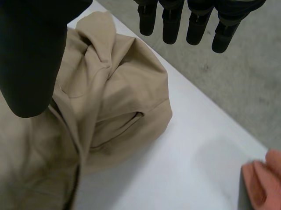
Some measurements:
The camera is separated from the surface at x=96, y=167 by 19 cm.
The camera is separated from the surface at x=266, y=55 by 52 cm.
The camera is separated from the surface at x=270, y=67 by 52 cm.
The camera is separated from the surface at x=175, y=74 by 62 cm.
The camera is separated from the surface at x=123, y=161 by 22 cm.
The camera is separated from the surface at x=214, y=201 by 26 cm.
